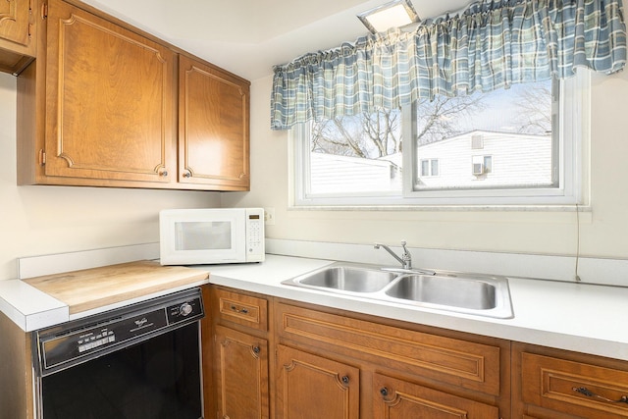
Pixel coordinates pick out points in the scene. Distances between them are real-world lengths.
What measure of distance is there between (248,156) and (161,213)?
749 mm

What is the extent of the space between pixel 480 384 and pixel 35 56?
6.47ft

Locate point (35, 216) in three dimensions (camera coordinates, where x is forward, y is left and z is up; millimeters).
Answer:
(1504, 1337, -33)

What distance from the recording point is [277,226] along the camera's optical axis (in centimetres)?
213

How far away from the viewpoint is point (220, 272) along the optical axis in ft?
5.21

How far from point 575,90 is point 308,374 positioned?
1635 millimetres

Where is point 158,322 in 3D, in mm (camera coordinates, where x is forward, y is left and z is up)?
(1314, 654, -474)

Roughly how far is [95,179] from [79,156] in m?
0.11

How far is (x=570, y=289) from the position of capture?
1.21 meters

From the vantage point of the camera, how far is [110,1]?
137cm

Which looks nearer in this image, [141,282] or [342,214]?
[141,282]

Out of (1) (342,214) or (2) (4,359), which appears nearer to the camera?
(2) (4,359)

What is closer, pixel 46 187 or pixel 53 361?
pixel 53 361

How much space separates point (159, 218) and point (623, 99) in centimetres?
228

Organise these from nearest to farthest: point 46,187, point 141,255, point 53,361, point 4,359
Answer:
point 53,361 → point 4,359 → point 46,187 → point 141,255

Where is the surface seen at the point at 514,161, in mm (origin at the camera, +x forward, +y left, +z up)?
(1495, -959, 230)

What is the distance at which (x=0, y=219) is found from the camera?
1.40 metres

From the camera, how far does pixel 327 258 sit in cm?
190

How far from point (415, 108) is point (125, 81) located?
1.48m

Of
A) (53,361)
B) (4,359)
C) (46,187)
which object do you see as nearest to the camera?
(53,361)

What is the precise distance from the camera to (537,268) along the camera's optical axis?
4.51ft

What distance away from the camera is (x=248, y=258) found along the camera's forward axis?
1.75 m

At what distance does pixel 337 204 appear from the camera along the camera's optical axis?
1.96 meters
